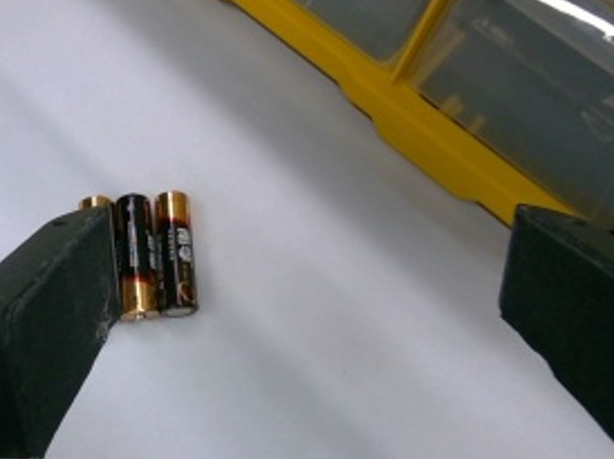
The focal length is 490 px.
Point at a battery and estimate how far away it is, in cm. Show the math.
Location: (175, 238)
Edge pixels: (172, 191), (178, 314)
Size in the image = sqrt((178 - 172)^2 + (314 - 191)^2) = 123 px
Real size ≈ 4.9 cm
Distance from the camera = focal length * real size / size in the image = 490 * 4.9 / 123 = 19.5 cm
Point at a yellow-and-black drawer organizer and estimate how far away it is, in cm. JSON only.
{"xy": [532, 50], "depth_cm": 18.2}
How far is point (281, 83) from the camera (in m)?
0.253
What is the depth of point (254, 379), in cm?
18.0
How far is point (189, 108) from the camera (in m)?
0.236
